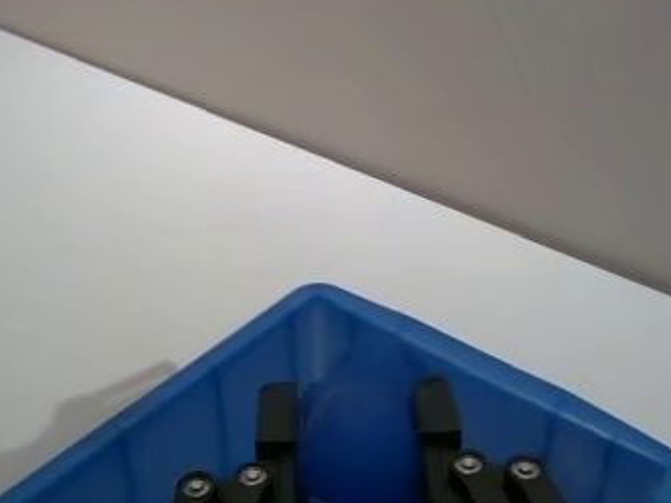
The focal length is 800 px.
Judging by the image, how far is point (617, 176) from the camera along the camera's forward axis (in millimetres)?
472

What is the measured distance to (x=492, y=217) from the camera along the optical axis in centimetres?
54.4

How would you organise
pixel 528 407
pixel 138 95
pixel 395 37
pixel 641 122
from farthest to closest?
1. pixel 138 95
2. pixel 395 37
3. pixel 641 122
4. pixel 528 407

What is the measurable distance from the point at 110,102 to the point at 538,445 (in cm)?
51.6

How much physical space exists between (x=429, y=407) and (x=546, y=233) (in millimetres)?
382

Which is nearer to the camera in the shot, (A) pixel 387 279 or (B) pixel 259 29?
(A) pixel 387 279

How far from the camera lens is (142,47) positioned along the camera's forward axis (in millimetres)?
706

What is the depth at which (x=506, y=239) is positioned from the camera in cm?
52.3

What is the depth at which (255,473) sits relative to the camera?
15.2cm

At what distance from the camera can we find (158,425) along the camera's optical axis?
1.002 feet

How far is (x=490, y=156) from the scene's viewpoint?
52.4 cm

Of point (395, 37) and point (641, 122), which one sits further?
point (395, 37)

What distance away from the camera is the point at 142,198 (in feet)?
1.858

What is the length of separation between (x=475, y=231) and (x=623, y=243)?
93 mm

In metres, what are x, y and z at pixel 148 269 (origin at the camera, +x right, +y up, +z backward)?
(-0.117, -0.011, -0.501)

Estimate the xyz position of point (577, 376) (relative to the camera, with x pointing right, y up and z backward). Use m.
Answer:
(0.127, -0.065, -0.421)

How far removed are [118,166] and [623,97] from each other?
1.197ft

